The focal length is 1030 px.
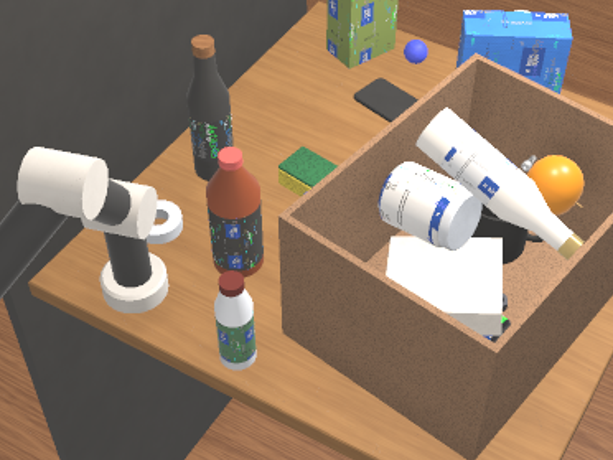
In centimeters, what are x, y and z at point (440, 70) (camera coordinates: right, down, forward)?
(22.4, -26.6, 171.6)

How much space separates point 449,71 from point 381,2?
0.534 ft

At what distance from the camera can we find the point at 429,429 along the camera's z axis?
4.046 feet

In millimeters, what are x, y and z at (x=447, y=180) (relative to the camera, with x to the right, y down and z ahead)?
(175, -61, 1278)

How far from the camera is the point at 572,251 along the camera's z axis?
1.210 meters

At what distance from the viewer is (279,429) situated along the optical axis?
2.261m

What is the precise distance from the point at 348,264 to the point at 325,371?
8.43 inches

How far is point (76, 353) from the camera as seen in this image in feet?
5.426

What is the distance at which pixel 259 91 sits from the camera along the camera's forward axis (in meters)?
1.678

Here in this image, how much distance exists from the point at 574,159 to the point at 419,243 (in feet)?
0.802

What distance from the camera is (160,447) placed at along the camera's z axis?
2079 millimetres

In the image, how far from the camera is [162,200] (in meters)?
1.484

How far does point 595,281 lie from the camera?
1.254 m

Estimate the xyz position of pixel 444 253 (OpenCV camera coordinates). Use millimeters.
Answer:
(174, 29, 1300)

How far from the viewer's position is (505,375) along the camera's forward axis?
112.4 cm
